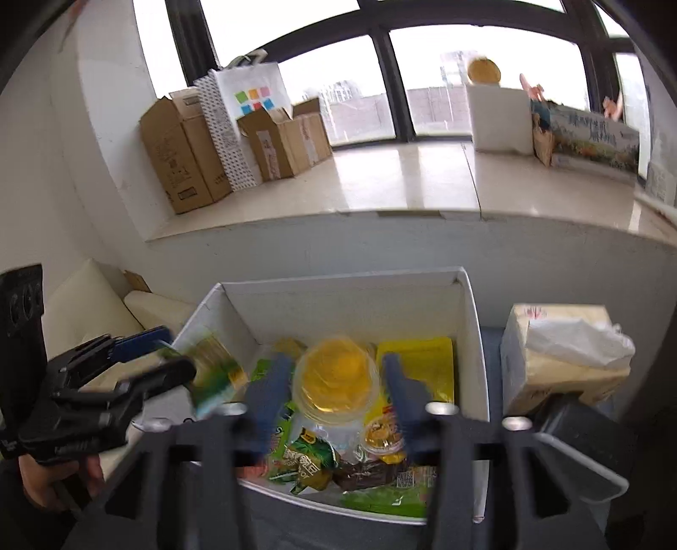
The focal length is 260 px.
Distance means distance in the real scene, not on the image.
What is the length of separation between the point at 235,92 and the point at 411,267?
69.7 cm

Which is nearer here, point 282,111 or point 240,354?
point 240,354

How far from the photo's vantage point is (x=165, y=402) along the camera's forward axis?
212 mm

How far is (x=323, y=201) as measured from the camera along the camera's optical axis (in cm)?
41.7

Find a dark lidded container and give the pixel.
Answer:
(583, 444)

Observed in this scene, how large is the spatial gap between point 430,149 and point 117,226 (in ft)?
3.538

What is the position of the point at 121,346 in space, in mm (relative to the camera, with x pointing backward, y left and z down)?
(-157, 174, 44)

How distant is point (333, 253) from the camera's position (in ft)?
1.360

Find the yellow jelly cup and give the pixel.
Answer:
[336, 376]

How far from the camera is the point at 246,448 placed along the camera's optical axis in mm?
62

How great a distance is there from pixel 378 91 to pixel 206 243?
2.299 feet

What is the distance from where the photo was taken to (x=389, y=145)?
719 millimetres

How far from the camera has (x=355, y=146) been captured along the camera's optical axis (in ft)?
2.601

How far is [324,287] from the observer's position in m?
0.270

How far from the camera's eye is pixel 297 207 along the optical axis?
0.430 m

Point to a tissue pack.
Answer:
(562, 355)

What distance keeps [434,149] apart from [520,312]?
0.545 metres

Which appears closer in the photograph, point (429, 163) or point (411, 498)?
point (411, 498)

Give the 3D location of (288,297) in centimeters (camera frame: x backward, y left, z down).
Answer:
(-29.3, 5.2, 0.5)

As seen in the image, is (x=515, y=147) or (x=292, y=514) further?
(x=515, y=147)
